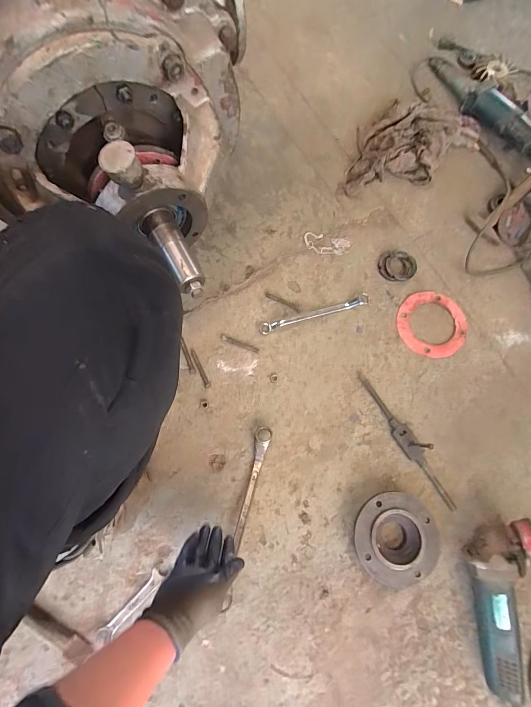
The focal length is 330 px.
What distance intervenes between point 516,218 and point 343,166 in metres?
0.429

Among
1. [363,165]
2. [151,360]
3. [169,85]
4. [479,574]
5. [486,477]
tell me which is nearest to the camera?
[151,360]

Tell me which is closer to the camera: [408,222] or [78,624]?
[78,624]

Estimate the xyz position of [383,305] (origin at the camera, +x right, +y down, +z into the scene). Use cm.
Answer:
(26.6, -10.9, 74.9)

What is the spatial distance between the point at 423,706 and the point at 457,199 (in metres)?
1.042

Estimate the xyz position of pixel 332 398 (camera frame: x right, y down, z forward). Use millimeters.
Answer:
(139, 95, 692)

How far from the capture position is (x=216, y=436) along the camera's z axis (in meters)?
0.671

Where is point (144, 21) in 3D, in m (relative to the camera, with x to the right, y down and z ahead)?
(-0.146, -0.402, 0.401)

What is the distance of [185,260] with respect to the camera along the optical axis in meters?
0.473

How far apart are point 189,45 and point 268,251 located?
1.247ft

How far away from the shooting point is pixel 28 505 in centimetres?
26.5

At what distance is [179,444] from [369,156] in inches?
30.79

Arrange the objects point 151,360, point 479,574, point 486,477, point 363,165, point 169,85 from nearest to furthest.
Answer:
1. point 151,360
2. point 169,85
3. point 479,574
4. point 486,477
5. point 363,165

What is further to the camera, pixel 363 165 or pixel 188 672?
pixel 363 165

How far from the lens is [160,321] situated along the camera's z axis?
284 mm

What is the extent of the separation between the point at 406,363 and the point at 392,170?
47.4 cm

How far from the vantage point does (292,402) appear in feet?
2.261

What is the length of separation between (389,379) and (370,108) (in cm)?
71.0

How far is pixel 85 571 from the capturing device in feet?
1.988

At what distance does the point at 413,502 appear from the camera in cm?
61.8

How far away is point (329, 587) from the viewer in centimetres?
60.7

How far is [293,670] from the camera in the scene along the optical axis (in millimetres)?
572

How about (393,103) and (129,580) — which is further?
(393,103)
